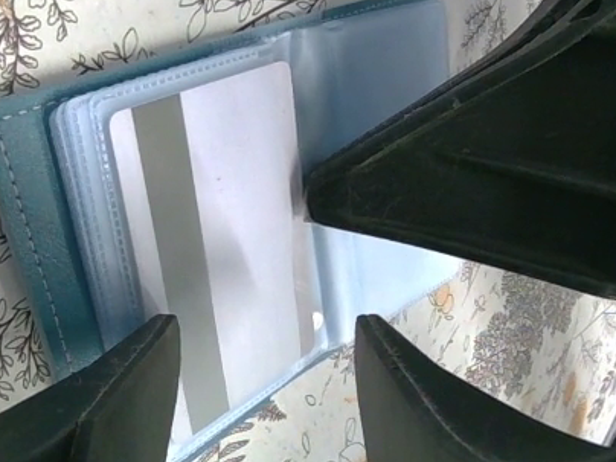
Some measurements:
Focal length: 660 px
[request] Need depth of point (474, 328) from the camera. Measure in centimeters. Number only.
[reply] 29.6
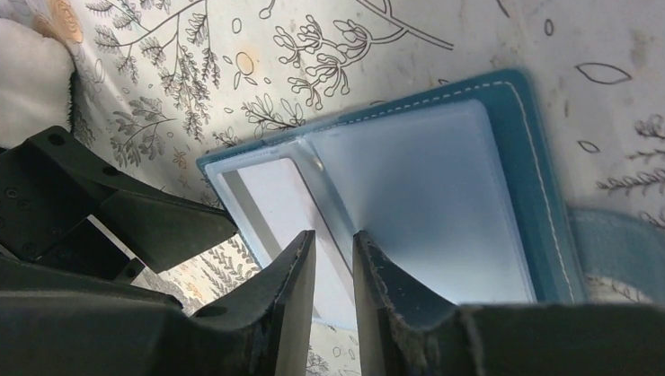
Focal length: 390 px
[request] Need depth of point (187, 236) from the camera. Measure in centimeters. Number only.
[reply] 20.9
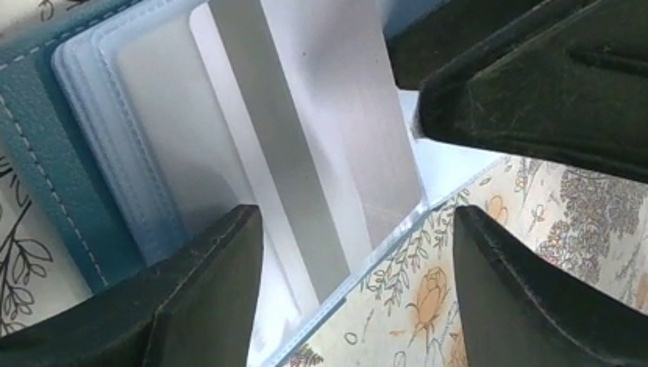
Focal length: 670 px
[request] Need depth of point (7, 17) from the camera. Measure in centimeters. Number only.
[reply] 11.9
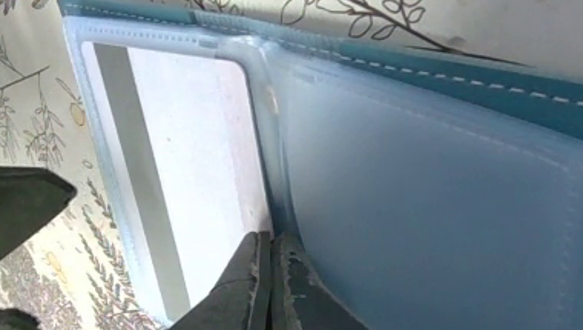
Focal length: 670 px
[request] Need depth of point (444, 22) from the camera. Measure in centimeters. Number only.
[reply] 10.2
